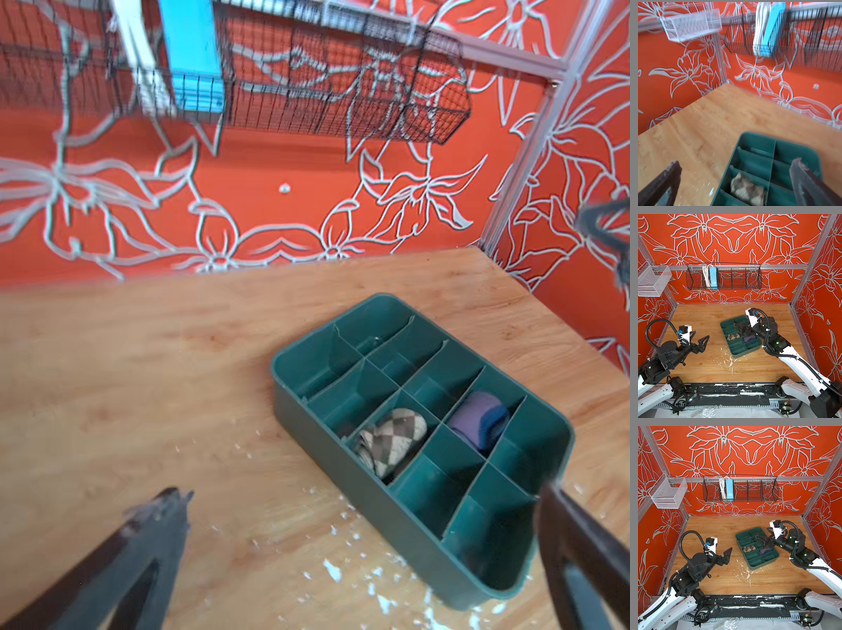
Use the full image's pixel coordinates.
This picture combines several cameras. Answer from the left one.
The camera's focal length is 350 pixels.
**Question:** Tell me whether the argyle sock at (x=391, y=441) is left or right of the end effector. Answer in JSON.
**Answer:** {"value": "right"}

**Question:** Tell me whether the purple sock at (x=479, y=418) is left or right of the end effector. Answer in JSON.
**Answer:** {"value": "right"}

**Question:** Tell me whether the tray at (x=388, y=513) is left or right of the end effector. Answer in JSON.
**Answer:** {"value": "right"}

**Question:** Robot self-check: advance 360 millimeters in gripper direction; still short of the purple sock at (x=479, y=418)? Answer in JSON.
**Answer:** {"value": false}

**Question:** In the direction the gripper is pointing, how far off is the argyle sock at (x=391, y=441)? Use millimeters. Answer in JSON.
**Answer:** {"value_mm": 216}

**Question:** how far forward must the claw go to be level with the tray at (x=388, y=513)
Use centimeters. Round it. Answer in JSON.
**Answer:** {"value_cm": 15}

